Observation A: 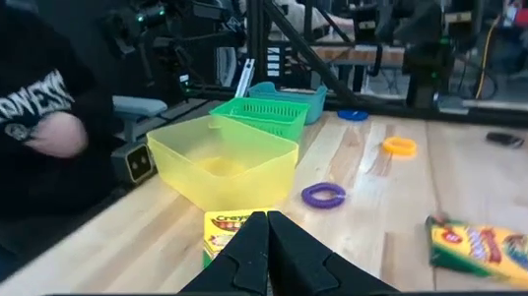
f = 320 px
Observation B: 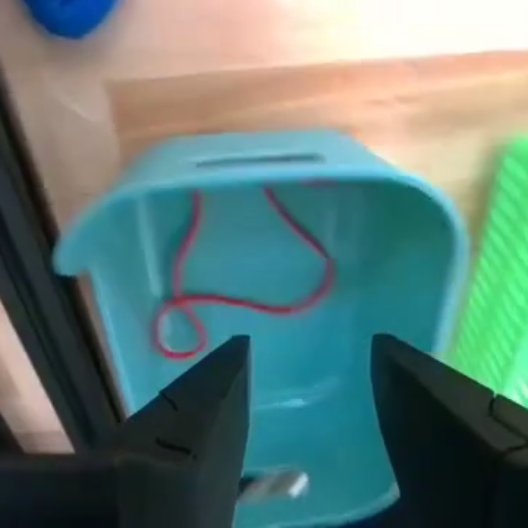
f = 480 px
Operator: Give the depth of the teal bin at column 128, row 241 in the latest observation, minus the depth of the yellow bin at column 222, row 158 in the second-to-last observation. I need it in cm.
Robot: -34.8 centimeters
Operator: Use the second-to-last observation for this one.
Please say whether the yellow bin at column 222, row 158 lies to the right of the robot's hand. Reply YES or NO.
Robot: NO
